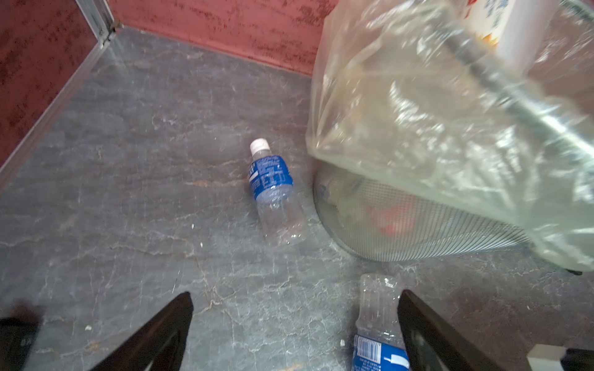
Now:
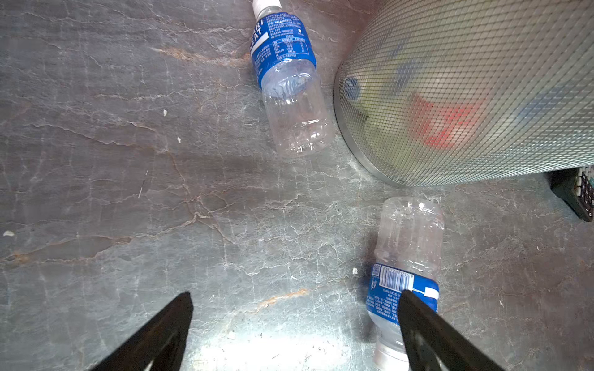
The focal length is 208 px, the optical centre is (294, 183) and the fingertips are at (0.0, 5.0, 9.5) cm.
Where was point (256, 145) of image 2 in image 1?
[256, 240]
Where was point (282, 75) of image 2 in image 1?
[268, 196]
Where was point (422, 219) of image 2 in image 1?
[385, 292]
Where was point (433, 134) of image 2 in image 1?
[382, 226]
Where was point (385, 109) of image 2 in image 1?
[347, 206]
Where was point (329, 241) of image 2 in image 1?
[317, 316]
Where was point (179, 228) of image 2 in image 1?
[200, 314]
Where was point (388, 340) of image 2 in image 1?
out of view
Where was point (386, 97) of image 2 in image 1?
[346, 198]
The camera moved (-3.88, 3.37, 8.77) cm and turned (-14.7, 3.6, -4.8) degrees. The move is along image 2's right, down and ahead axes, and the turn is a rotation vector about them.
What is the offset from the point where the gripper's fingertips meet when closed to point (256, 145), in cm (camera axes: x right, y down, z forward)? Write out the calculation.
Same point in image 1: (256, 240)
Lens distortion: small, but non-square pixels can throw off triangulation
Depth: about 23.1 cm
Right of the camera: about -4.2 cm
Down from the camera: about -4.0 cm
From the fingertips = (right, down, depth) - fingertips = (-4.2, -4.0, 23.1) - (0.0, 5.0, 9.5) = (-4.2, -9.0, 13.6) cm
Is that point where the fingertips would close? no
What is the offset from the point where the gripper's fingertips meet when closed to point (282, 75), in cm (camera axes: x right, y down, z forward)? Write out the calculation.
Same point in image 1: (268, 196)
Lens distortion: small, but non-square pixels can throw off triangulation
Depth: about 19.9 cm
Right of the camera: about -1.1 cm
Down from the camera: about -9.7 cm
From the fingertips = (right, down, depth) - fingertips = (-1.1, -9.7, 19.9) - (0.0, 5.0, 9.5) = (-1.1, -14.7, 10.4) cm
Is that point where the fingertips would close? no
